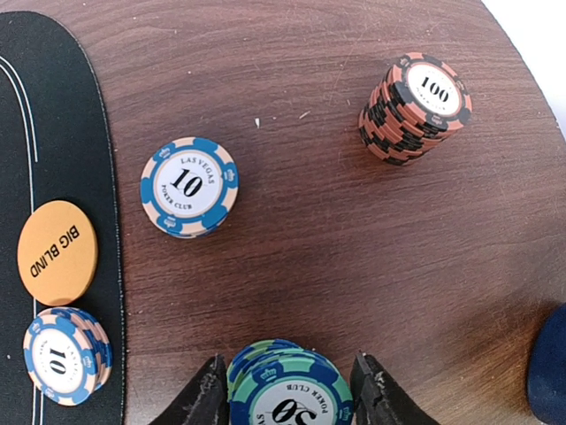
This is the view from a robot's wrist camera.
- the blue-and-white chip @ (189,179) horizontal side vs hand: left
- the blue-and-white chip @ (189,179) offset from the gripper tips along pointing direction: 45 millimetres
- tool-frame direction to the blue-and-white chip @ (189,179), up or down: up
